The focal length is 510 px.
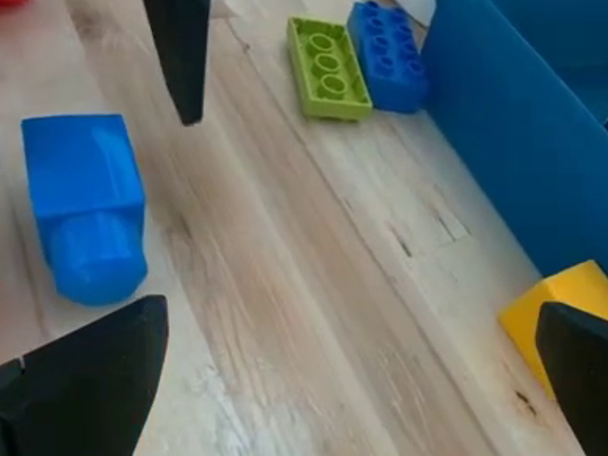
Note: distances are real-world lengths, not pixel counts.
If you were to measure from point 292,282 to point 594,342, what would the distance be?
11.8cm

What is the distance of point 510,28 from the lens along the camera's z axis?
8.40 inches

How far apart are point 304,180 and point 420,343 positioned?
0.276 ft

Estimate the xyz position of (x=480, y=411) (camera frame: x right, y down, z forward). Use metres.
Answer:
(0.064, 0.066, 0.183)

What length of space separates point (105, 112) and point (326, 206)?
101 millimetres

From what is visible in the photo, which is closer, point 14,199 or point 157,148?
point 14,199

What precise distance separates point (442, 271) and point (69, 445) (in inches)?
6.77

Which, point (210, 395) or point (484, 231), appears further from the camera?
point (484, 231)

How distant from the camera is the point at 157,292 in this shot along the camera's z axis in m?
0.17

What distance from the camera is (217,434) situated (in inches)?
6.07

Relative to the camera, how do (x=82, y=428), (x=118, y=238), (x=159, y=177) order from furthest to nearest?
(x=159, y=177) > (x=118, y=238) > (x=82, y=428)

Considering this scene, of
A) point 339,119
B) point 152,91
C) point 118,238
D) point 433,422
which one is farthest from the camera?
point 339,119

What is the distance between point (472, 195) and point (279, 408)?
0.14m

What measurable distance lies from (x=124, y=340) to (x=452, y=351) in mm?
142

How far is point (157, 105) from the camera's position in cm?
22.5

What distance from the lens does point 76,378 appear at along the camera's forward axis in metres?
0.07

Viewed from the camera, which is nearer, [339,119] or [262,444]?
[262,444]

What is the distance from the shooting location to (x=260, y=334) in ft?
0.58

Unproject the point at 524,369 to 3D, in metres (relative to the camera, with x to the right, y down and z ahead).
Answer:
(0.087, 0.056, 0.199)

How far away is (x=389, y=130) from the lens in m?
0.26

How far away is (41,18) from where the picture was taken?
9.29 inches

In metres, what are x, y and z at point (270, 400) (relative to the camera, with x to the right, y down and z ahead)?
(-0.011, 0.056, 0.165)

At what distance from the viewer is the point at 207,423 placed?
0.15 m
